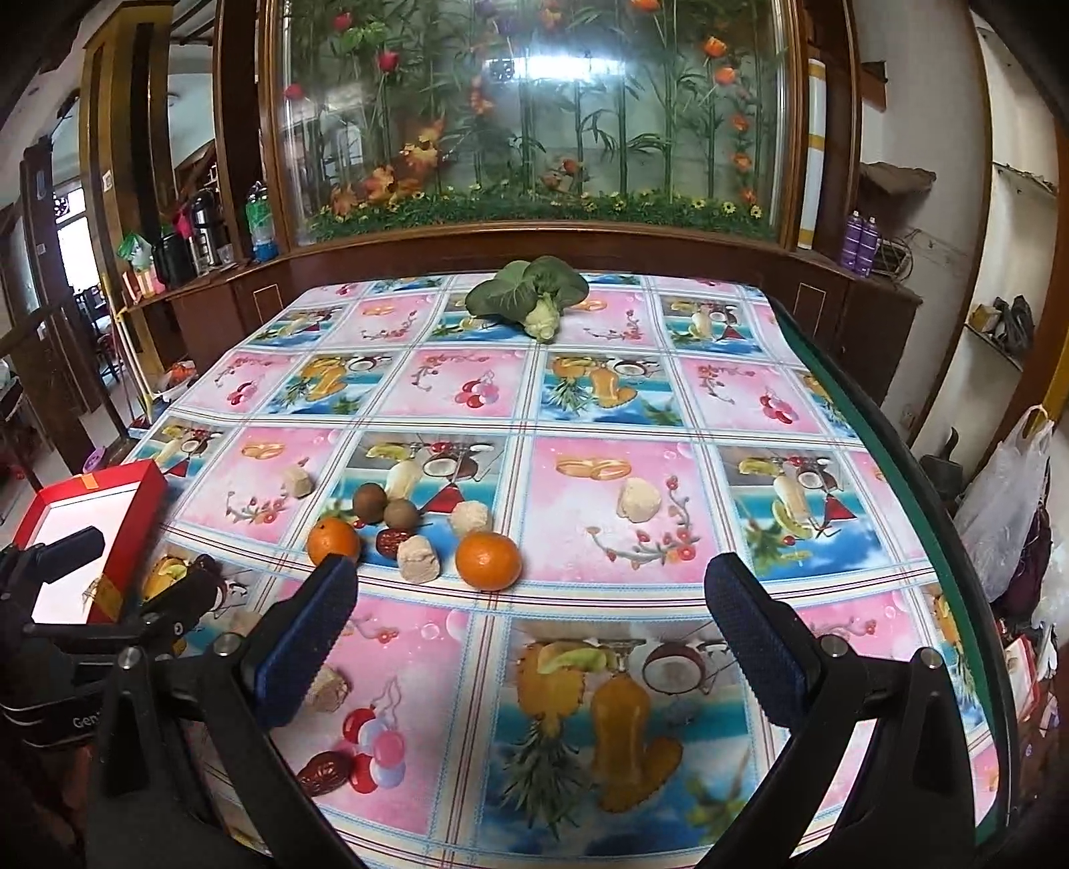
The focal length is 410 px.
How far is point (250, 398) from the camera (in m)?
0.389
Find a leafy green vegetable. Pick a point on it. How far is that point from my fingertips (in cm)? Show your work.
Where the fingertips would meet: pixel (533, 554), depth ≈ 12.9 cm
Leafy green vegetable: pixel (527, 294), depth ≈ 43.4 cm
Ahead = object depth − fingertip depth = 43.4 − 12.9 = 30.5 cm
Right of the fingertips ≈ -0.4 cm
Down from the fingertips ≈ -19.8 cm
Straight-line distance = √(ahead² + right² + down²) = √(30.5² + (-0.4)² + (-19.8)²) = 36.4 cm
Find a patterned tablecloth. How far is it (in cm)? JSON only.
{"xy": [600, 388], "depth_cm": 37.7}
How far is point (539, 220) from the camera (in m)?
1.180
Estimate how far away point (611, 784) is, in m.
0.132
